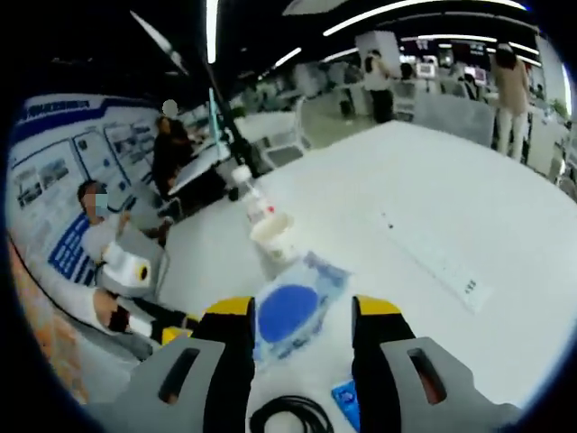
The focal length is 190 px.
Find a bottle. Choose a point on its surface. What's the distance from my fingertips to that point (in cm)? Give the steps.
Where the fingertips would meet: pixel (315, 289), depth ≈ 12.8 cm
Bottle: pixel (257, 207), depth ≈ 35.5 cm
Ahead = object depth − fingertip depth = 35.5 − 12.8 = 22.7 cm
Right of the fingertips ≈ -9.0 cm
Down from the fingertips ≈ -6.3 cm
Distance = √(ahead² + right² + down²) = √(22.7² + (-9.0)² + (-6.3)²) = 25.2 cm
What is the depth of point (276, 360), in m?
0.206
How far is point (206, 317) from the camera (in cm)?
7.3
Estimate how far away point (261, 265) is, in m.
0.374
